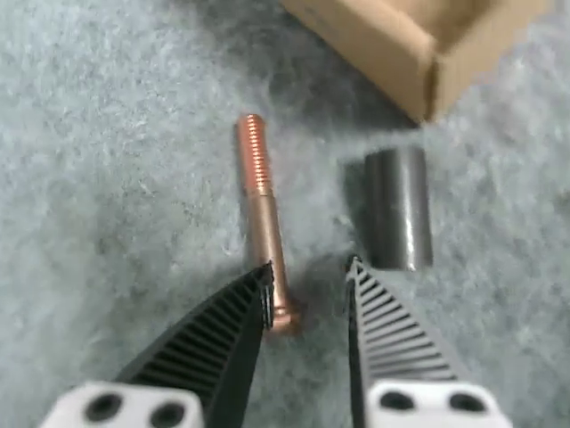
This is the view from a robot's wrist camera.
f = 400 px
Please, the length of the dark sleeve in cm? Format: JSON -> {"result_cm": 3.5}
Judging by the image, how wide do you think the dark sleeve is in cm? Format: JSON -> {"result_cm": 2.2}
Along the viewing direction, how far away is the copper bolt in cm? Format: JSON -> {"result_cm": 13.6}
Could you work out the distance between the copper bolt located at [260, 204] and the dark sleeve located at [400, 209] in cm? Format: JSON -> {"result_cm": 4.6}
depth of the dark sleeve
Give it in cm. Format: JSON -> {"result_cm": 11.7}
